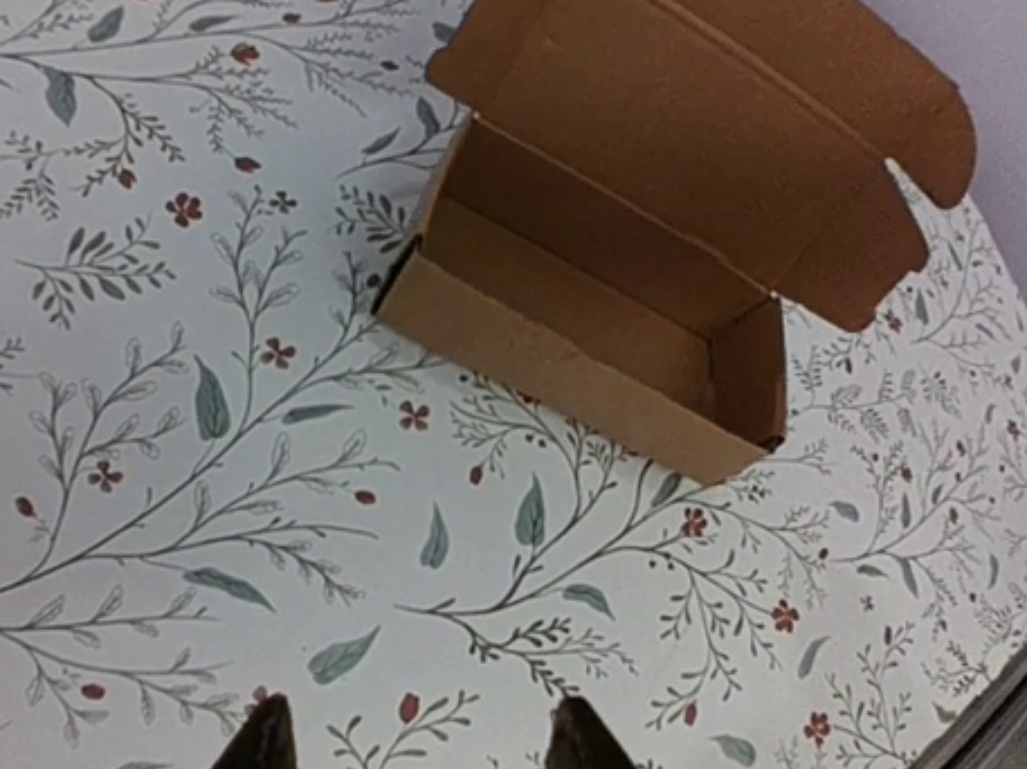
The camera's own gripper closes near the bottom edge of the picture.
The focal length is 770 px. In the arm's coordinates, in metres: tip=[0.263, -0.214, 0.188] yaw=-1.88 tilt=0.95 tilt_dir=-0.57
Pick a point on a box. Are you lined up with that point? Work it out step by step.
Box: pixel (691, 104)
Where the gripper would land if it went straight down: (247, 706)
Gap right in the image ~ 0.144 m
Gap up in the image ~ 0.227 m
Image right, in the arm's axes = (cos(yaw), sin(yaw)) = (cos(-1.88), sin(-1.88)) = (-0.304, -0.953)
Image up, in the arm's axes = (-sin(yaw), cos(yaw)) = (0.953, -0.304)
Move = gap right * image right + gap up * image up = 0.144 * (-0.304, -0.953) + 0.227 * (0.953, -0.304) = (0.173, -0.206) m
Target = tip + move = (0.263, -0.214) + (0.173, -0.206) = (0.436, -0.420) m
Distance to move = sqrt(0.173**2 + (-0.206)**2) = 0.269 m
Lined up (within 0.02 m)? 0.269 >= 0.02, so no
